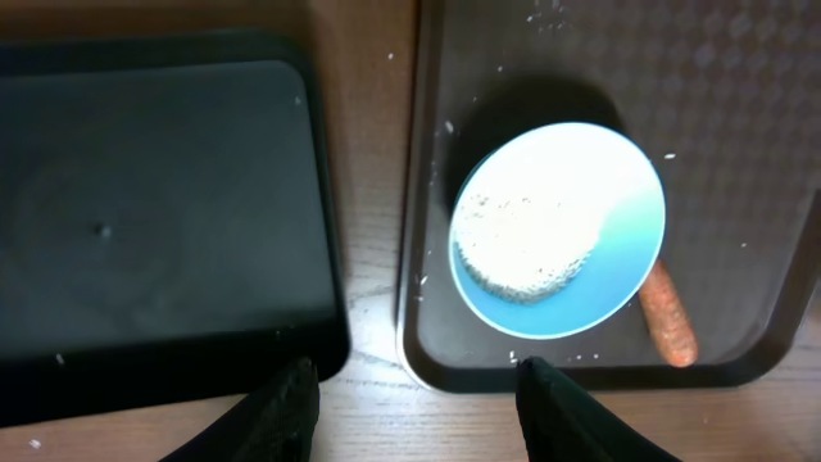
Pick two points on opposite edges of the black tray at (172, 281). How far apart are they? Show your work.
Physical size: about 21.2 cm
Edges: (154, 38), (175, 400)
Size in pixels = sqrt((175 - 154)^2 + (400 - 38)^2) = 363 px
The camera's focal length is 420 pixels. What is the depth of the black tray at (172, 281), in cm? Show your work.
Distance from the camera = focal length * physical size / size in pixels = 420 * 21.2 / 363 = 24.5 cm
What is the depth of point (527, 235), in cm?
25.8
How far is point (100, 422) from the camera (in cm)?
27.2
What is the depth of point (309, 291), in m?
0.26
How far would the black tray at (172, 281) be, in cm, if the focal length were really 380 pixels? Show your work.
Distance from the camera = focal length * physical size / size in pixels = 380 * 21.2 / 363 = 22.2 cm
